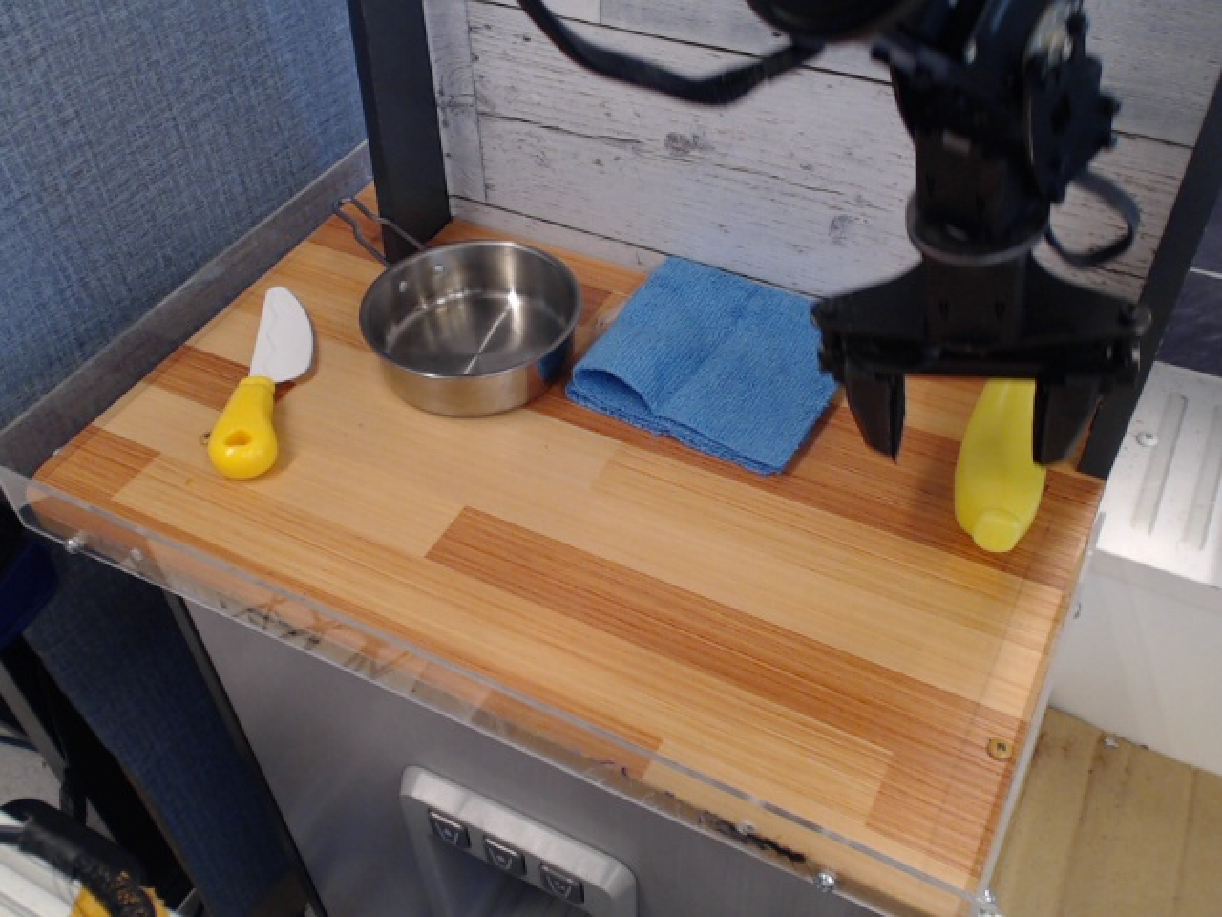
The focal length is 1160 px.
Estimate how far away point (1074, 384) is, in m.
0.368
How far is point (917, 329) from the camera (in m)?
0.374
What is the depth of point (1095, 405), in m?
0.375
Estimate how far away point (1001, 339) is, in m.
0.364
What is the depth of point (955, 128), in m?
0.310
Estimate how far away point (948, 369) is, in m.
0.390
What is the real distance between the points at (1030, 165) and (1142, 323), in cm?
8.4
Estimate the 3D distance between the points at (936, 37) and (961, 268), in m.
0.092
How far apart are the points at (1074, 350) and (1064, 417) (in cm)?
2.5
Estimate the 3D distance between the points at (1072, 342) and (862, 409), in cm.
7.1
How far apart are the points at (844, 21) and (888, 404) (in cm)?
19.2
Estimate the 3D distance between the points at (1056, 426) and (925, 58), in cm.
17.5
